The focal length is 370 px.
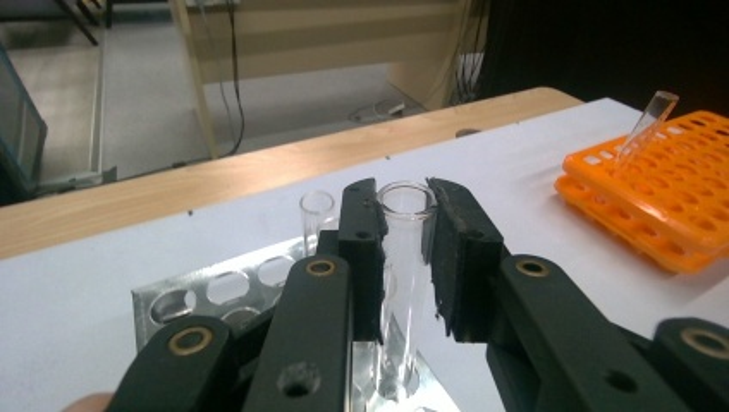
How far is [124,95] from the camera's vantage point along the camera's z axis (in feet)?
6.71

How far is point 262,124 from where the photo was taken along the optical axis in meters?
1.77

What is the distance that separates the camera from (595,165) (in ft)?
1.05

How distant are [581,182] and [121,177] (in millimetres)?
1616

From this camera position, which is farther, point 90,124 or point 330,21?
point 90,124

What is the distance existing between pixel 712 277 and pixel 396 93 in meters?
1.93

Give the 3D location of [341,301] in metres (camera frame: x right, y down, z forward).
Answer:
(-0.004, 0.017, 0.065)

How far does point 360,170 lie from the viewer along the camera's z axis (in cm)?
37.3

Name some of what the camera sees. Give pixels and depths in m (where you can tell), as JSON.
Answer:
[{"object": "clear glass test tube", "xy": [404, 258]}, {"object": "metal rack", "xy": [198, 297], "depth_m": 0.164}]

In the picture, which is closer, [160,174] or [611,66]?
[160,174]

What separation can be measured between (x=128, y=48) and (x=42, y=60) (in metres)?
0.50

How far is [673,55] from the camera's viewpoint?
91.6 centimetres

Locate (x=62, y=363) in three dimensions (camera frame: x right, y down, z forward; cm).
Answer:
(-17.0, 9.0, 20.9)

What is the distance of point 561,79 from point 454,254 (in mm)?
1381

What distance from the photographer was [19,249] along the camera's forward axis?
0.29m

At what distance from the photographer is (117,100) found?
1.99m

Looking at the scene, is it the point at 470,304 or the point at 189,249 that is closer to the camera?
the point at 470,304

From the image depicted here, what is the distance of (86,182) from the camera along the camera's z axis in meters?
1.42
